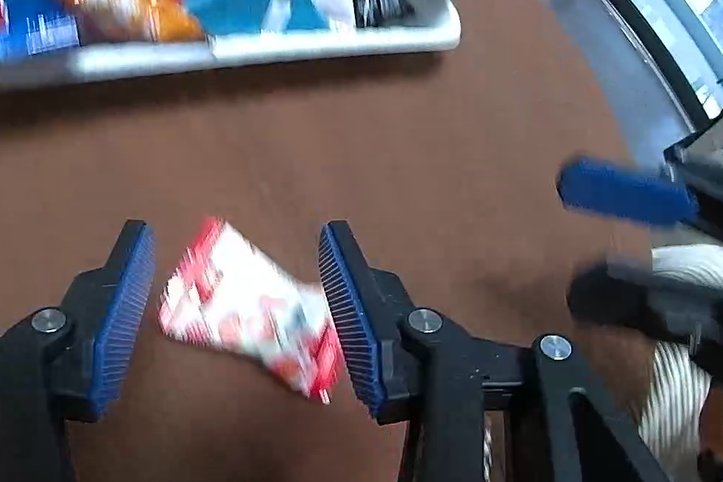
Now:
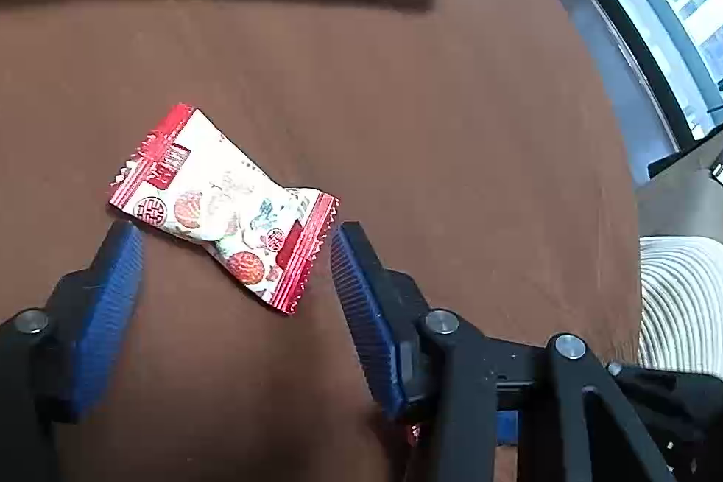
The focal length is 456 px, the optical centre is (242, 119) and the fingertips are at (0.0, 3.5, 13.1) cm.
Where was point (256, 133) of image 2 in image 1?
[281, 235]
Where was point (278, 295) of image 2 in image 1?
[315, 387]
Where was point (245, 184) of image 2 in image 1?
[277, 295]
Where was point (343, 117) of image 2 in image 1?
[362, 206]
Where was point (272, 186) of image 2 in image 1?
[301, 288]
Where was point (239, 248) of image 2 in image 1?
[277, 351]
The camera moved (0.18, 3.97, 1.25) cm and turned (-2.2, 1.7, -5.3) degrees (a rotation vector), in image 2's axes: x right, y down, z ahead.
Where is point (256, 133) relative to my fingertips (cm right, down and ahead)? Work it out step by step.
Match in image 1: (281, 235)
Lens distortion: small
With the camera's turn undone = (281, 235) rotated by (2.2, -1.7, 5.3) degrees = (257, 219)
Disparity in y = 219 - 133 = 86 px
Pixels from centre = 219 - 119 = 100 px
Depth = (focal length * move down - pixels from centre * move ahead) / disparity = (456 * 3.97 - 100 * 1.25) / 86 = (1810.32 - 125) / 86 = 1685.32 / 86 = 19.6 cm
Right of the camera = (x - centre x) * depth / focal length = (256 - 242) * 19.6 / 456 = 0.6 cm
Down from the camera = (y - centre y) * depth / focal length = (133 - 119) * 19.6 / 456 = 0.6 cm
Offset = (right, down, depth) - fingertips = (0.6, 0.6, 19.6) - (0.0, 3.5, 13.1) = (0.6, -2.9, 6.5) cm
Between the fingers? no
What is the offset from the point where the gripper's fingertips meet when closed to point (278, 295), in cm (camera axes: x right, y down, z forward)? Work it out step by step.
Match in image 1: (315, 387)
Lens distortion: too large to triangulate
Estimated depth ≈ 15.2 cm
Right of the camera ≈ 1.3 cm
Down from the camera ≈ 6.2 cm
Offset = (right, down, depth) - fingertips = (1.3, 6.2, 15.2) - (0.0, 3.5, 13.1) = (1.3, 2.7, 2.1) cm
Between the fingers? no
